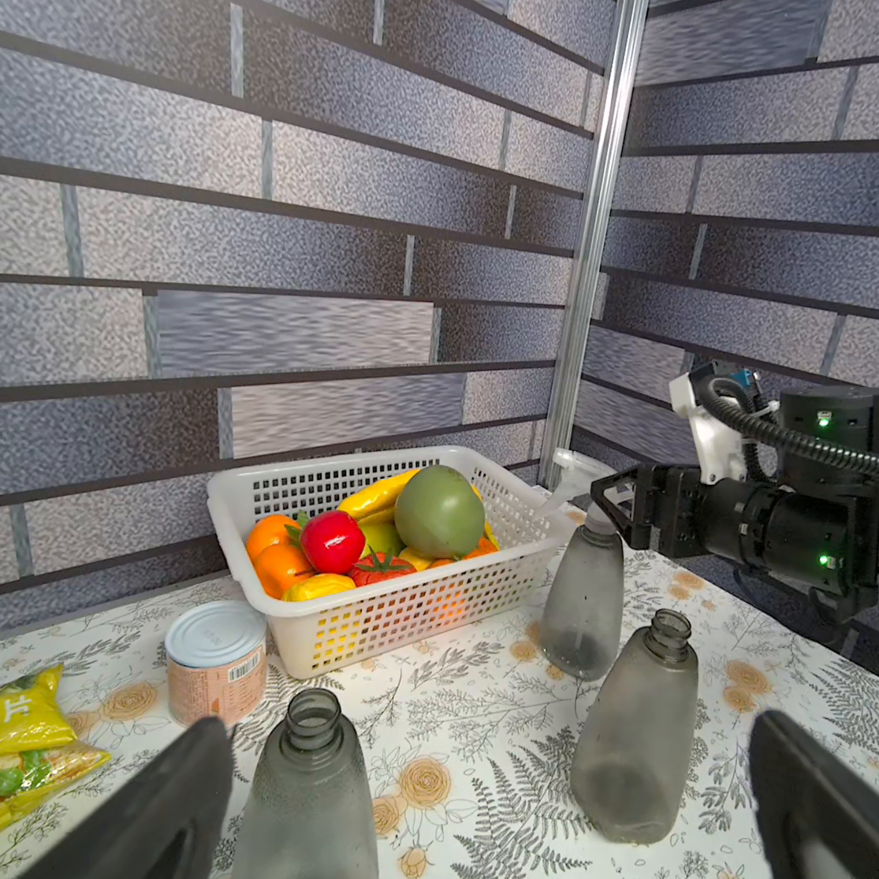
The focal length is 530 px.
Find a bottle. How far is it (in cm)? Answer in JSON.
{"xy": [630, 767], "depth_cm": 37.6}
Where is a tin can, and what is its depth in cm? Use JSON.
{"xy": [215, 639], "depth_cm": 42.8}
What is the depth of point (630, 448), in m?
0.90
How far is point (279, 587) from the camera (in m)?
0.53
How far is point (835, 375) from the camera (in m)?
0.66
